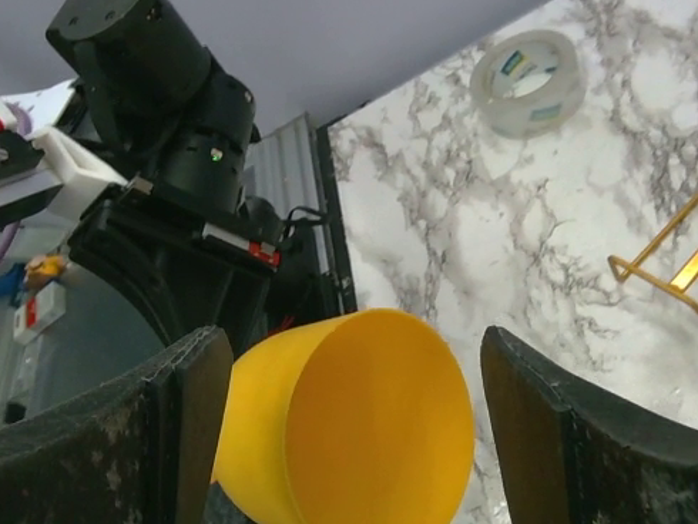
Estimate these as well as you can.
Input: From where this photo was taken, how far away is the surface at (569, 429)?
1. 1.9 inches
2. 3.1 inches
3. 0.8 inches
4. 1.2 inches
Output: 2. 3.1 inches
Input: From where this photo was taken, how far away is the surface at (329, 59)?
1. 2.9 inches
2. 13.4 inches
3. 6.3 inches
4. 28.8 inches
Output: 4. 28.8 inches
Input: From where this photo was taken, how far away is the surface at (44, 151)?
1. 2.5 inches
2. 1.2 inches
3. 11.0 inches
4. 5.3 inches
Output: 3. 11.0 inches
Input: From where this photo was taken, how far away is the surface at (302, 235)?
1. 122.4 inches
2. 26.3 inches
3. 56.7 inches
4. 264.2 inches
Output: 2. 26.3 inches
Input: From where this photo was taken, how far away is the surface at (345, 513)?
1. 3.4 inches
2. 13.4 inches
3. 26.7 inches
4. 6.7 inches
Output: 4. 6.7 inches
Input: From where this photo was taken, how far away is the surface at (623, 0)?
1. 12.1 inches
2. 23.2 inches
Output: 2. 23.2 inches
